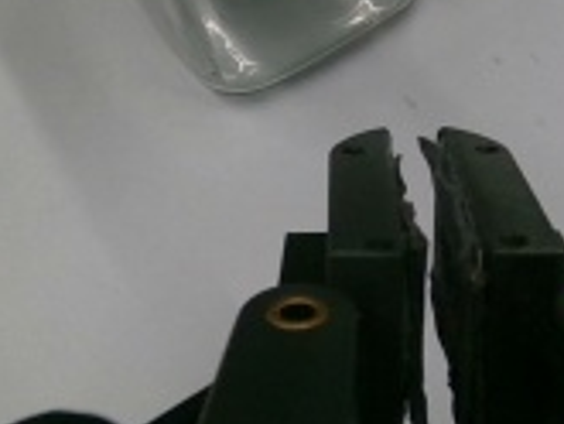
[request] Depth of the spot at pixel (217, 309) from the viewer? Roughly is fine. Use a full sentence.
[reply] The picture puts the spot at pixel (217, 309) at a depth of 7 inches.
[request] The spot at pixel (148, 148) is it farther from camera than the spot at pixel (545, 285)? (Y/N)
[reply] Y
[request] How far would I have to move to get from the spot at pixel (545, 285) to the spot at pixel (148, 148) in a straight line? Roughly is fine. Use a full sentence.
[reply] The distance from the spot at pixel (545, 285) to the spot at pixel (148, 148) is 6 inches.
